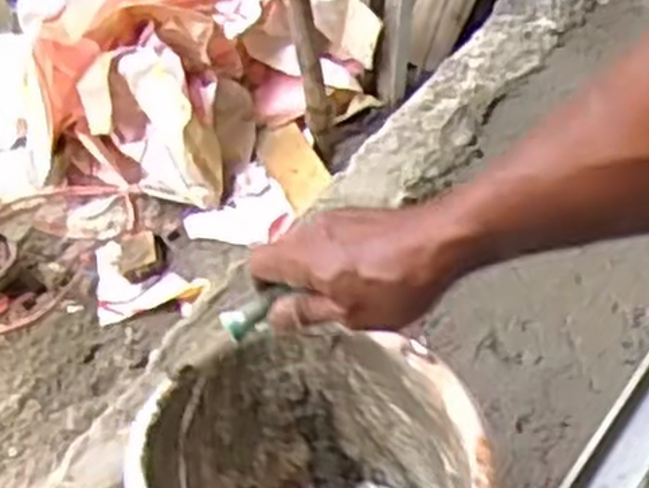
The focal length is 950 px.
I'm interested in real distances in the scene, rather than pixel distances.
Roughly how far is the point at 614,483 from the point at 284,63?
96.3 centimetres

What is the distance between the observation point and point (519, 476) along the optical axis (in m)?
1.009

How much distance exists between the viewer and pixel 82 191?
1.702 metres

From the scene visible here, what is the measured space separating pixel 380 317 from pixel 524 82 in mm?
1075

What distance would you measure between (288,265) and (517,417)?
613 mm

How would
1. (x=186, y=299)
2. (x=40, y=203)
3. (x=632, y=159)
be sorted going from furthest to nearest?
(x=40, y=203) > (x=186, y=299) > (x=632, y=159)

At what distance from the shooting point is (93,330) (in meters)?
1.443

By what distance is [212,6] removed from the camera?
5.314 feet

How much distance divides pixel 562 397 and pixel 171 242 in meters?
0.718

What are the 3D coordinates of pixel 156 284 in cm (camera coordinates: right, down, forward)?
(-25.1, 6.2, 148.1)

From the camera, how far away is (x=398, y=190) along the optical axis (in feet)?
4.426

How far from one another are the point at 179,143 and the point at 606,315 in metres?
0.775

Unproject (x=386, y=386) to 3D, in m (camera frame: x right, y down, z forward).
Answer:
(0.054, 0.124, 0.823)

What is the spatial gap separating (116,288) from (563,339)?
2.346ft

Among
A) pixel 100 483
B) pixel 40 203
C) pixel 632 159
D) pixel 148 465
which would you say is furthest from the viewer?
pixel 40 203

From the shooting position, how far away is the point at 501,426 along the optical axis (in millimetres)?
1061

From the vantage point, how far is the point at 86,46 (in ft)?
5.294

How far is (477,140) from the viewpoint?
1415 mm

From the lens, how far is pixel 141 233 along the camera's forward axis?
5.244 ft

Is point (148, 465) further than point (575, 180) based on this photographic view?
Yes

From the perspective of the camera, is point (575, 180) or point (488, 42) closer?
point (575, 180)

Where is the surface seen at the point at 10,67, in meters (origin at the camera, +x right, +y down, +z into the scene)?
(-0.584, -0.327, 1.889)

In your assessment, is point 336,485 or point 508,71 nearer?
point 336,485
